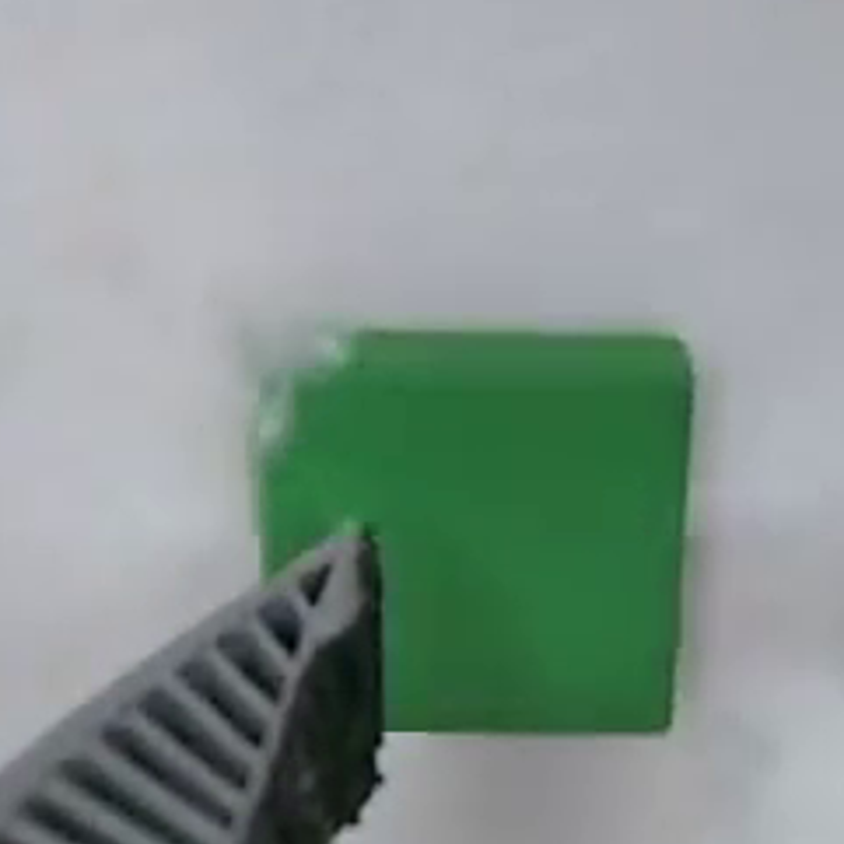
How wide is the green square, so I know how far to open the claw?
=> 3.7 cm
